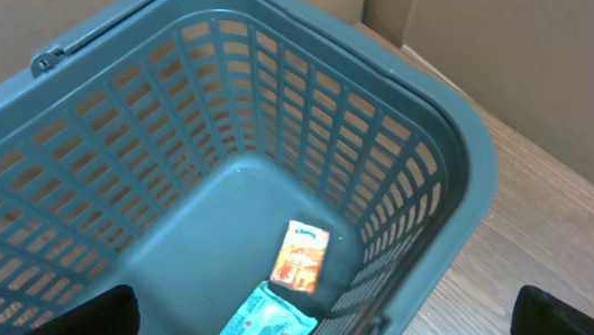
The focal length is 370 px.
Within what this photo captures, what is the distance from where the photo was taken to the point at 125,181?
37.5 centimetres

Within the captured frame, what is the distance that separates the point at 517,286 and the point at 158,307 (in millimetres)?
448

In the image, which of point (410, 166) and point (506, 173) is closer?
point (410, 166)

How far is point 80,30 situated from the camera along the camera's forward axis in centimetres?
27.5

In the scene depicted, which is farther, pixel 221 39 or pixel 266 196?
pixel 266 196

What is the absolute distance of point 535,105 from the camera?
0.55 meters

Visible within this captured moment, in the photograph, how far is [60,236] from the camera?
1.153 feet

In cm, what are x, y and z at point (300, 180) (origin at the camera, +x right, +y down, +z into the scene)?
(0.5, 1.7, 47.4)

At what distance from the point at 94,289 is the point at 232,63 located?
0.30m

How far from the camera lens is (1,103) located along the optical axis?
253 millimetres

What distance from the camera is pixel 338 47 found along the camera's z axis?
0.28 metres

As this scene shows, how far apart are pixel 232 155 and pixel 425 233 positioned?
0.32 meters

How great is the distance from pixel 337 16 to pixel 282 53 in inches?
16.99

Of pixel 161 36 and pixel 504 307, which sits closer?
pixel 161 36

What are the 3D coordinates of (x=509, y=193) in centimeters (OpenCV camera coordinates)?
(31.3, 3.9, 51.7)

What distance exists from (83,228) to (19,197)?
0.08 m

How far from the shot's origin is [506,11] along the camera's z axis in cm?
50.9

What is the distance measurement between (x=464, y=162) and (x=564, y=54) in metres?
0.39

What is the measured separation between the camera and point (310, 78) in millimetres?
321

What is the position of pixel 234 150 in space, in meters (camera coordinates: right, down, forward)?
(-0.082, -0.023, 0.489)

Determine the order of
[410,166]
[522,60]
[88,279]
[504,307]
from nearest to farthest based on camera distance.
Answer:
[410,166] → [88,279] → [504,307] → [522,60]

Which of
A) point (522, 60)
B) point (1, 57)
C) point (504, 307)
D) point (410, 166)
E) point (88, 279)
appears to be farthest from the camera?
point (522, 60)

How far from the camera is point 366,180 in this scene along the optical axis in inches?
15.50
